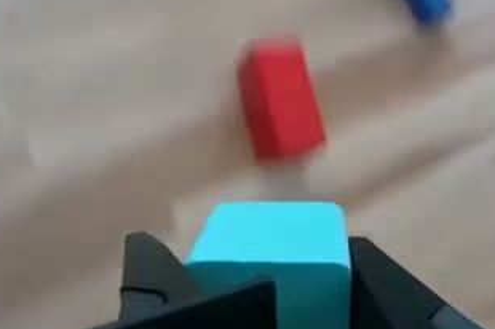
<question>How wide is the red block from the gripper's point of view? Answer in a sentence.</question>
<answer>The width across the red block works out to 3.9 cm.</answer>
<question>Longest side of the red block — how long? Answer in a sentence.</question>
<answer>The estimated length of the red block is 6.4 cm.</answer>
